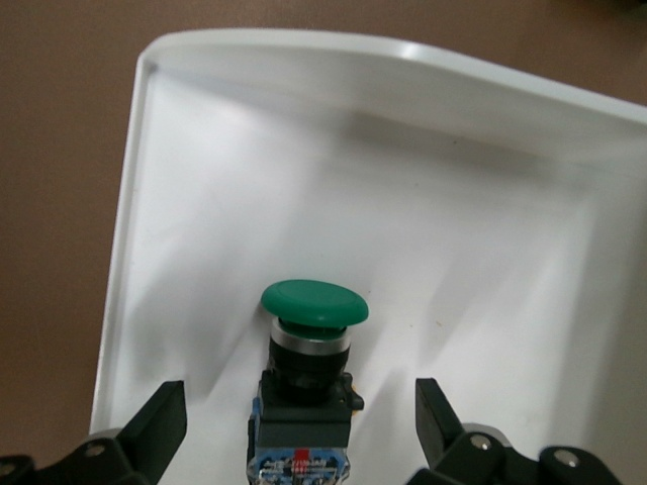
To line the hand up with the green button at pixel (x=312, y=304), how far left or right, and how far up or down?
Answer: 6 mm to the right, then 42 mm up
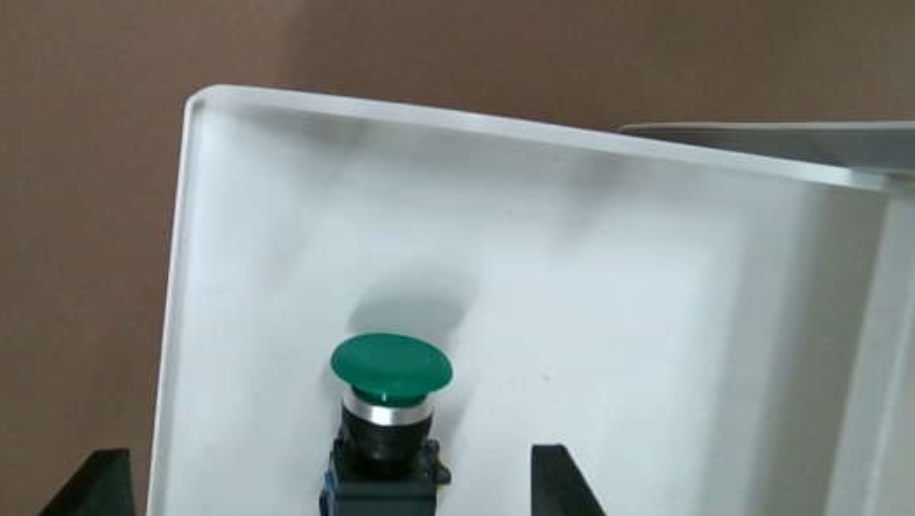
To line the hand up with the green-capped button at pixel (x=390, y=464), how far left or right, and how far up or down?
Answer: 16 mm to the right, then 24 mm down
